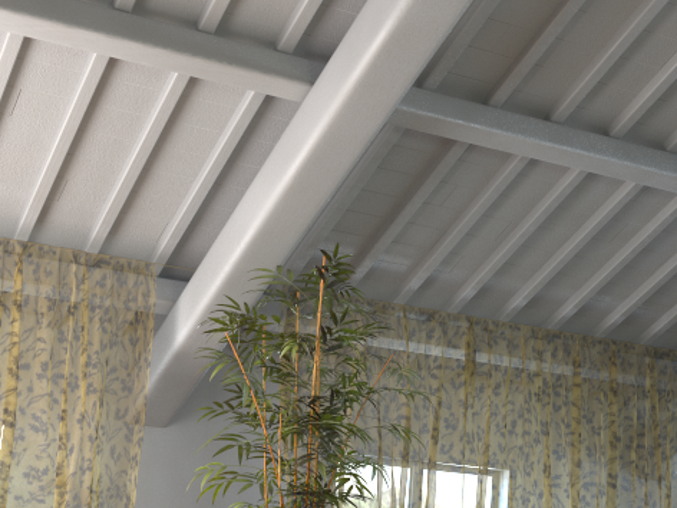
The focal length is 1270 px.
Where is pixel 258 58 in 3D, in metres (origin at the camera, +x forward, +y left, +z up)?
(6.45, 0.40, 0.97)

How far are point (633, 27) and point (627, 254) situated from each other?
2.12 metres

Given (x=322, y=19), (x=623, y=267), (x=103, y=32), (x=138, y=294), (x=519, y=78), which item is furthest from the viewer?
(x=138, y=294)

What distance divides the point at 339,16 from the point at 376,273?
7.54 feet

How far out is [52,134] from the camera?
691 cm

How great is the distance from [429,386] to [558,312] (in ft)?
12.2

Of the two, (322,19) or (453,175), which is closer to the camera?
(322,19)

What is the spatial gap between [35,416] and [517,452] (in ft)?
16.7

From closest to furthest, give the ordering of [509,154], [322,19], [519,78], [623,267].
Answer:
1. [322,19]
2. [519,78]
3. [509,154]
4. [623,267]

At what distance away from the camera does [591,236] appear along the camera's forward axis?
27.2 feet

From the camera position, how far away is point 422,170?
24.9 feet

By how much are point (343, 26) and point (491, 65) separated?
2.94ft

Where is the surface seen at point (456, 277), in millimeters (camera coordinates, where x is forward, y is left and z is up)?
(8571, -796, -162)

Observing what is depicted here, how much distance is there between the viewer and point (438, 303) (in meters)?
8.79

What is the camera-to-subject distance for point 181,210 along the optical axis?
24.7ft

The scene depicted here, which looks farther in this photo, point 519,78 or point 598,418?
point 598,418

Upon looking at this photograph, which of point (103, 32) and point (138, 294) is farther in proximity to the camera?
point (138, 294)

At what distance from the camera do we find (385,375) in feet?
43.2

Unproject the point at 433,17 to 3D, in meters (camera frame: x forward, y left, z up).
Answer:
(5.82, -0.43, 1.05)

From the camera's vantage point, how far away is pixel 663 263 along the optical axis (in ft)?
28.8

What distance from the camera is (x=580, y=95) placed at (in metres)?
7.17

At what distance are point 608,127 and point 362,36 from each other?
2.10 metres

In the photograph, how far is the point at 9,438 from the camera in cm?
1910
